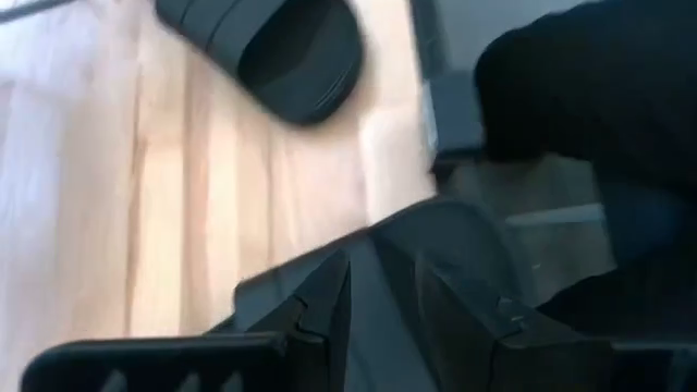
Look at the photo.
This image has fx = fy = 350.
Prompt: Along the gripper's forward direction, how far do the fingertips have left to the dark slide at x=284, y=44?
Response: 167 mm from the fingertips.

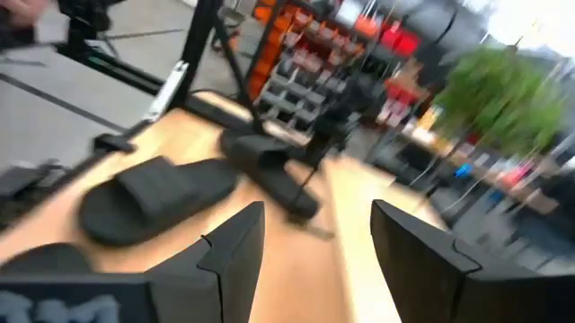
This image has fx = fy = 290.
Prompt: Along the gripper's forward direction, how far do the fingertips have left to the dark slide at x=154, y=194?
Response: 224 mm from the fingertips.

